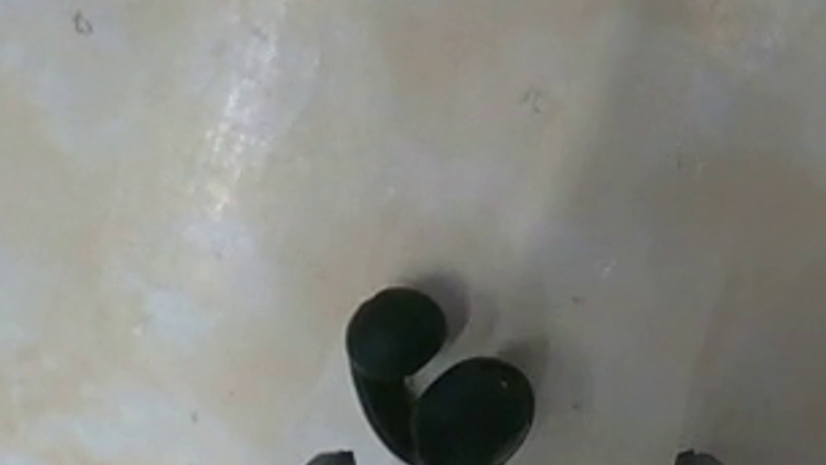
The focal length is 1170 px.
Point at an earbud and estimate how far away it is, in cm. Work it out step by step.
Pixel: (449, 431)
Opposite edges: (348, 324), (510, 455)
Span in the image = sqrt((510 - 348)^2 + (455 - 324)^2) = 208 px
Physical span ≈ 2.7 cm
Distance = focal length * physical span / span in the image = 1170 * 2.7 / 208 = 15.2 cm
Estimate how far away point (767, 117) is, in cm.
13.6
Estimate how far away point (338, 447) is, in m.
0.167
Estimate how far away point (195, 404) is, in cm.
17.3
